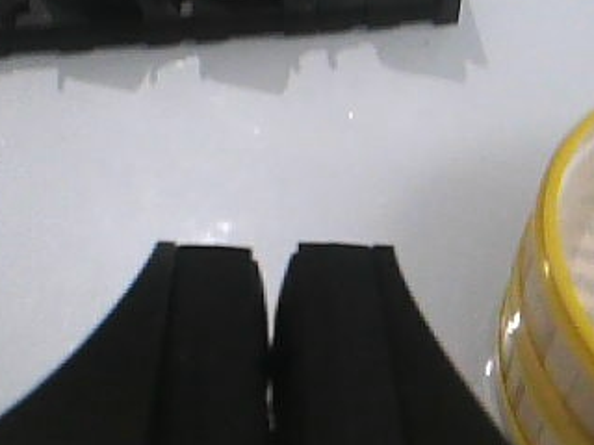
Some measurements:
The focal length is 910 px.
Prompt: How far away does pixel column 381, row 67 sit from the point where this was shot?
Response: 600 millimetres

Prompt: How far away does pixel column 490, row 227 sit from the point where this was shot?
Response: 527 millimetres

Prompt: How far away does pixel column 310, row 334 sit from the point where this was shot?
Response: 97 millimetres

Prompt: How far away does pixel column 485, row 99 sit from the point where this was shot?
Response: 581 millimetres

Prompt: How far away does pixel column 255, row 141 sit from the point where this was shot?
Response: 567 millimetres

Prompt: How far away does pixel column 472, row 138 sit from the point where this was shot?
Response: 564 millimetres

